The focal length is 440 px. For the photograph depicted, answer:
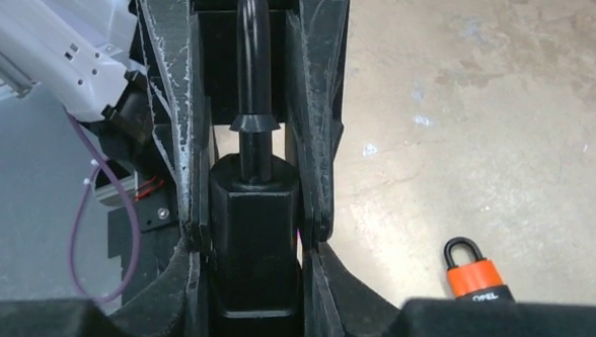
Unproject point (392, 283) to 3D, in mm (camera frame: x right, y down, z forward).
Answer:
(92, 112, 442)

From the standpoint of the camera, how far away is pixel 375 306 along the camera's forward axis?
7.7 centimetres

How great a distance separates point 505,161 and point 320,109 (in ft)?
1.321

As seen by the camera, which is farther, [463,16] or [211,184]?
[463,16]

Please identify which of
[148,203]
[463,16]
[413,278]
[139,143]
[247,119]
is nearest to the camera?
[247,119]

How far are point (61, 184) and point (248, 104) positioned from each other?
1.961 ft

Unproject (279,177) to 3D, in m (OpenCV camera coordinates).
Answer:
(-0.005, 0.002, 0.110)

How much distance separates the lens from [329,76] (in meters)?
0.134

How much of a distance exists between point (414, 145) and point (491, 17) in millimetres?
210

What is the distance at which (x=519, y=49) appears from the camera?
535mm

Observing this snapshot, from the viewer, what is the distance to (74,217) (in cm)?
56.9

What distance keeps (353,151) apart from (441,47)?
0.183 m

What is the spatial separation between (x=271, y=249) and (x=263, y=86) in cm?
4.0

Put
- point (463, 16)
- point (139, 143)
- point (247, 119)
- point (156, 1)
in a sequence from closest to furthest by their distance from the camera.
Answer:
point (247, 119), point (156, 1), point (139, 143), point (463, 16)

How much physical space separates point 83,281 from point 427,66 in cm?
49.9

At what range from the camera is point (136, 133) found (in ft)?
1.515

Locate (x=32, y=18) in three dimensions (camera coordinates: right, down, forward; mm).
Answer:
(-235, -133, 366)

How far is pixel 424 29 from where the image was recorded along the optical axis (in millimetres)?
585

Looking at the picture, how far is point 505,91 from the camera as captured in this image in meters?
0.512

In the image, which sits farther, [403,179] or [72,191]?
[72,191]

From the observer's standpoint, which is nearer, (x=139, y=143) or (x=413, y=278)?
(x=413, y=278)

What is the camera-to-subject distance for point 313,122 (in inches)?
4.99

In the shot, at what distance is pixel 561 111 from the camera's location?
48.4 centimetres
